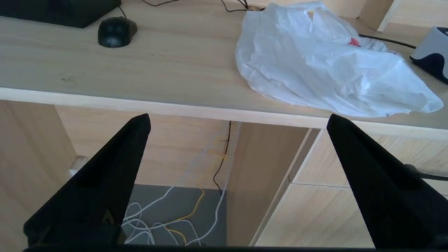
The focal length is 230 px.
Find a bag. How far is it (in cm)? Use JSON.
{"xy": [329, 57], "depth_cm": 23.9}
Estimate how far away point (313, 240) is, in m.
0.572
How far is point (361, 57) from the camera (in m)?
0.224
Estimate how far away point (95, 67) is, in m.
0.329
